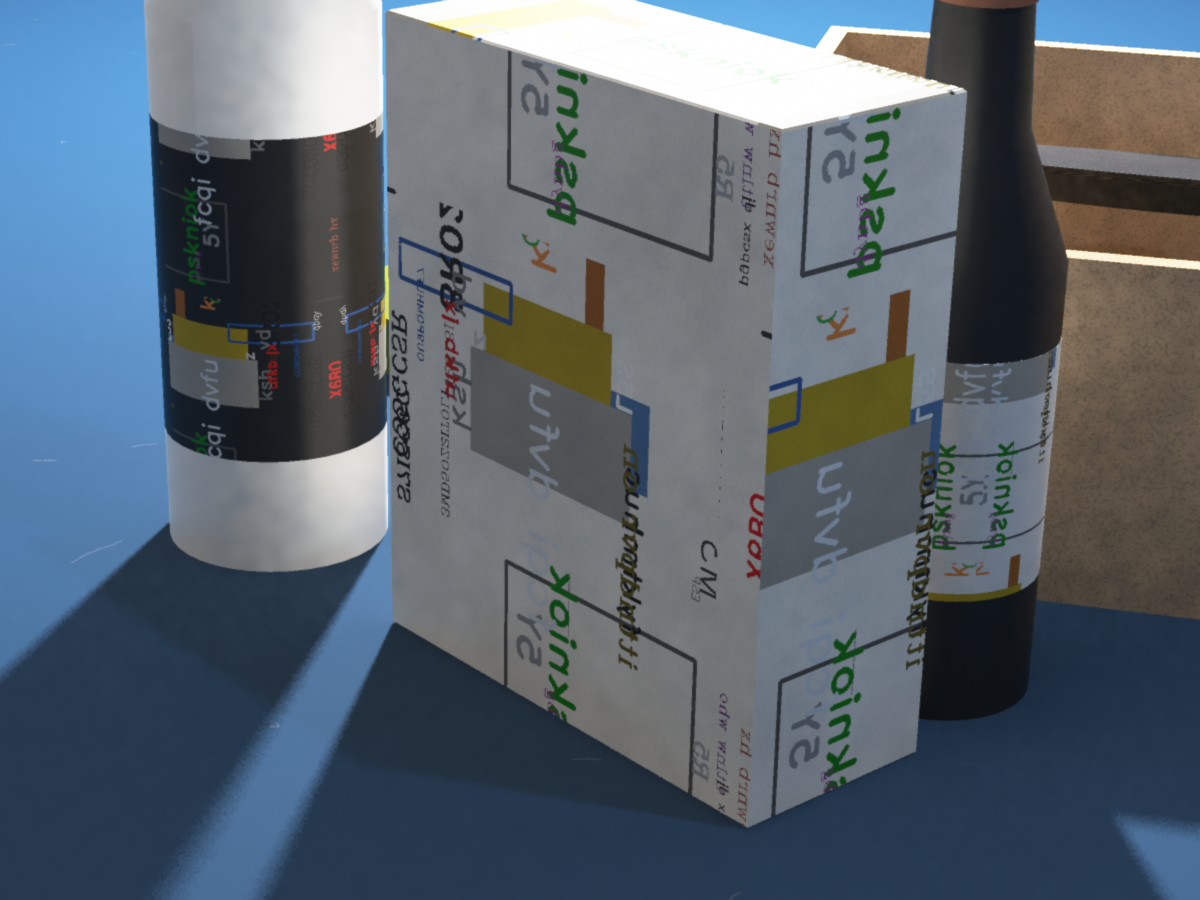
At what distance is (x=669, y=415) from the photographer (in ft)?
2.23

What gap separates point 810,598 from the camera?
684 mm

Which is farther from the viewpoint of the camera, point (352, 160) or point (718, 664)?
point (352, 160)

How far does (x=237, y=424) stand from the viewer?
2.708 ft

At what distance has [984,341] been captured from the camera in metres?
0.71

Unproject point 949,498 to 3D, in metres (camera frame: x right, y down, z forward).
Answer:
(0.102, 0.014, 0.730)

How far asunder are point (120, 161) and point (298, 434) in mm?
516

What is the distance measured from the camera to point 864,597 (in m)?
0.70

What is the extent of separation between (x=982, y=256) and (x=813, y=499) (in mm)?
91

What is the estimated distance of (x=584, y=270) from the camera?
27.28 inches

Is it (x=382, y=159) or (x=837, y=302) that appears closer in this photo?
(x=837, y=302)

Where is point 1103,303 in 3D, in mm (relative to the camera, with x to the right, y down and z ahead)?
(160, -46, 794)

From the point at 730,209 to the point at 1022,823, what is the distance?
0.20 m

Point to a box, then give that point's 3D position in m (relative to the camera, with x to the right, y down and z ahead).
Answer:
[670,380], at (0.019, -0.019, 0.676)

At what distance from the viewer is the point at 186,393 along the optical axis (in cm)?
83.1

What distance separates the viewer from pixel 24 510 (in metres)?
0.89

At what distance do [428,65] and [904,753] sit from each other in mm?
244

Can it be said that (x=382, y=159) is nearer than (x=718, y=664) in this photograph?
No
